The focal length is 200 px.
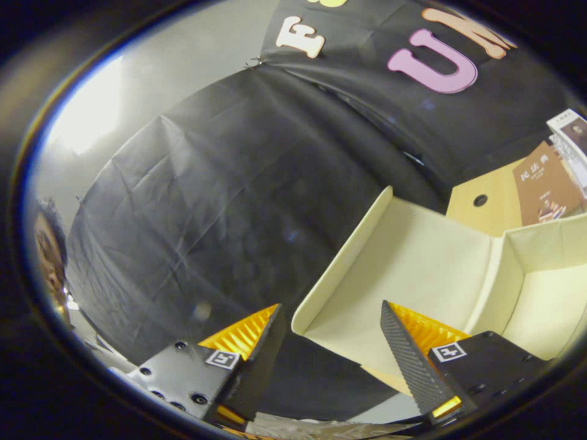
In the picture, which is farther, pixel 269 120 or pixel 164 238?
pixel 269 120

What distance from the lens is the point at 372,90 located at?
0.655 m

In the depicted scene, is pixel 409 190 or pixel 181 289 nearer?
pixel 181 289

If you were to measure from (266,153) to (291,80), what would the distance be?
1.771 ft

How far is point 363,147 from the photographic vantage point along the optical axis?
29.40 inches

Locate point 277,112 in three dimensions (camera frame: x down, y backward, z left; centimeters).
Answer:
(-53.6, -75.8, 9.2)

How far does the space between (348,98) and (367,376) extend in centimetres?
138.8

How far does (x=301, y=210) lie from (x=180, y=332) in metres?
0.680

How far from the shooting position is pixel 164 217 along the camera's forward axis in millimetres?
612

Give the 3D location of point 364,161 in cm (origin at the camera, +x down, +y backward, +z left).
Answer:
(-27.8, -75.1, -27.8)

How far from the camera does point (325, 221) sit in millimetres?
680

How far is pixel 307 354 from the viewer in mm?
534

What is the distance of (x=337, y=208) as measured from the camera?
2.277 ft

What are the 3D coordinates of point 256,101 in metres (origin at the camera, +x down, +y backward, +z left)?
(-0.613, -0.757, 0.200)

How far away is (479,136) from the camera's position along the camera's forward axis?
0.453m

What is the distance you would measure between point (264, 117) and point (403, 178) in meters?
0.653

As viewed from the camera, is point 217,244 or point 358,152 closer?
point 217,244

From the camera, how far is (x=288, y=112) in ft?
2.499

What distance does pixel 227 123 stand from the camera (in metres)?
0.720

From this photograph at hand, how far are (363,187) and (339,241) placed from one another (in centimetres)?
25.3

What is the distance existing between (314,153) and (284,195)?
0.228 m
